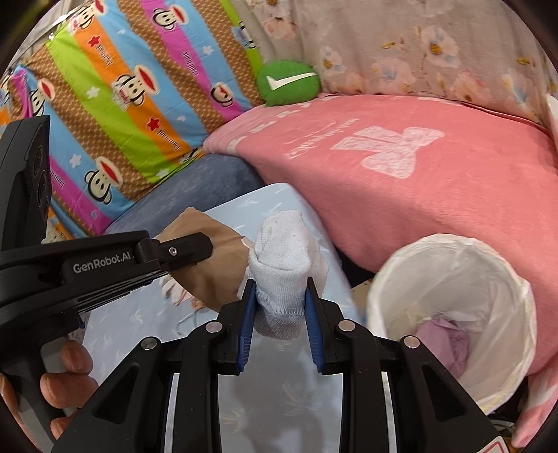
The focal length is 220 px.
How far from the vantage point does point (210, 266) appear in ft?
0.451

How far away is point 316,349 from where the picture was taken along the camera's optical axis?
0.245ft

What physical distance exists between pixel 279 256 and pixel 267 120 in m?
0.904

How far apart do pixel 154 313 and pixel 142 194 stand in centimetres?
78.0

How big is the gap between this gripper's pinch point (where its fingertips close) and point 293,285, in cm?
2.8

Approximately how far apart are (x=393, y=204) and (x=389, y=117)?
0.390 metres

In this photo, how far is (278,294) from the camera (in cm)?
10.5

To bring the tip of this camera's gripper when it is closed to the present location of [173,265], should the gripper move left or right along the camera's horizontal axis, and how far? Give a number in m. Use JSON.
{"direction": "left", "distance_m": 0.062}

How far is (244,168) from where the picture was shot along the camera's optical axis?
78.0cm

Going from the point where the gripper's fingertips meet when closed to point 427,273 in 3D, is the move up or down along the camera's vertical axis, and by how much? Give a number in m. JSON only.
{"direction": "down", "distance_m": 0.024}

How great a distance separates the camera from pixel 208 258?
0.139 m

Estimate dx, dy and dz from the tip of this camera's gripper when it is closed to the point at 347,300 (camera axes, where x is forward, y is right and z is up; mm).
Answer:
(129, 84, -47)

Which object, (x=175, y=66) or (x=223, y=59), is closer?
(x=175, y=66)

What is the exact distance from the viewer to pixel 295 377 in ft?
0.674

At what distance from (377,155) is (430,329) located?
358 mm

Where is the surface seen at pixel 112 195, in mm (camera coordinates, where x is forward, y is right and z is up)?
(772, -785, 183)

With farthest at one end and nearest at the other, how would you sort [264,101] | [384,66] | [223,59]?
1. [264,101]
2. [223,59]
3. [384,66]

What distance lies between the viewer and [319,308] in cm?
8.8

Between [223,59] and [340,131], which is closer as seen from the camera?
[340,131]

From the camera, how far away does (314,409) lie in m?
0.171

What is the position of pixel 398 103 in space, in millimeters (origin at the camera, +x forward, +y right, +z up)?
(597, 431, 479)

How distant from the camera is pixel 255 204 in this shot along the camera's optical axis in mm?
489

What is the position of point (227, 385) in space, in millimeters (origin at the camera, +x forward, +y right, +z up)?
(217, -66, -188)

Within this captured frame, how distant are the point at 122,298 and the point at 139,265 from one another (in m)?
0.488

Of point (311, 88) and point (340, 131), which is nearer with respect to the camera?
point (340, 131)

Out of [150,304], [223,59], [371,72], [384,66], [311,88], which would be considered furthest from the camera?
[311,88]

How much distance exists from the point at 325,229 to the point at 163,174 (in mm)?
847
